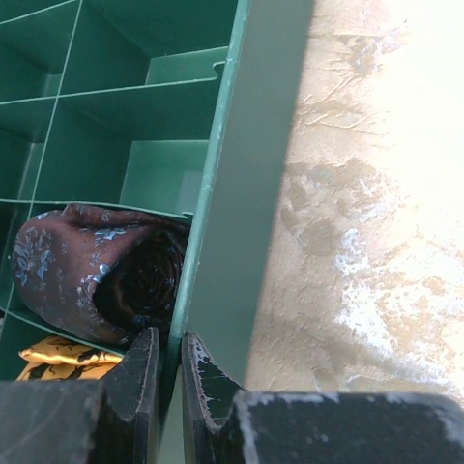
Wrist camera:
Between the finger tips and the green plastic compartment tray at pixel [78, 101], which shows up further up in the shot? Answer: the green plastic compartment tray at pixel [78, 101]
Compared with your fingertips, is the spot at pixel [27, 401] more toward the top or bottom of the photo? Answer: bottom
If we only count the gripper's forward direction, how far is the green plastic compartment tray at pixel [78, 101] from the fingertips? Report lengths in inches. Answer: 5.5 in
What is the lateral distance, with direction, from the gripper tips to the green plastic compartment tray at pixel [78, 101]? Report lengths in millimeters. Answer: 51 mm to the left
